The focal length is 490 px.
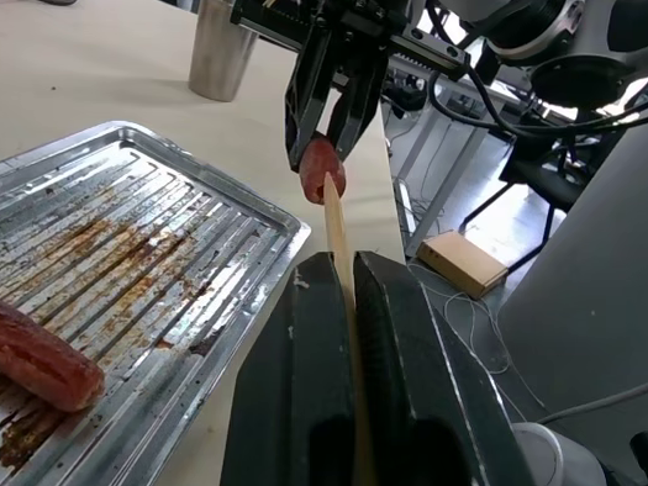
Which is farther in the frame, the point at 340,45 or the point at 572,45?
the point at 572,45

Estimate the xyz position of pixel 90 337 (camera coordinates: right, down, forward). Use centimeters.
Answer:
(-9.1, 3.7, 18.5)

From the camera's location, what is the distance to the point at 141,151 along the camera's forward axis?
1.020 feet

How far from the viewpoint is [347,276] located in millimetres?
93

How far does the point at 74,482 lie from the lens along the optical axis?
0.140 m

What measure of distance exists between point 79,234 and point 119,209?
0.032 m

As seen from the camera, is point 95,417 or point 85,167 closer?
point 95,417

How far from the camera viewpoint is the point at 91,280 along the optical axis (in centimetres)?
20.7

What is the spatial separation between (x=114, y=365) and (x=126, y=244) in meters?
0.073

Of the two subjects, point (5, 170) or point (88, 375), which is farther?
point (5, 170)

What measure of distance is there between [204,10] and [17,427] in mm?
382

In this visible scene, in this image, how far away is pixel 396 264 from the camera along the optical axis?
8.5 cm

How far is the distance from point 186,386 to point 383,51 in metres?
0.172

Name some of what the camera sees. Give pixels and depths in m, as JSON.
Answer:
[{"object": "wooden skewer", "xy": [336, 227], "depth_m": 0.125}, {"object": "cup", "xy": [222, 45], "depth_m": 0.434}]

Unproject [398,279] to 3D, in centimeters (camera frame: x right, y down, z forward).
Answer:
(1.1, 0.6, 7.7)

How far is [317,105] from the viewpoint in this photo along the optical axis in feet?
0.694

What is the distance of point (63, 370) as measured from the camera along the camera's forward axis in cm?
15.6

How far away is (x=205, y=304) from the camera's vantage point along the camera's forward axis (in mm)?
223
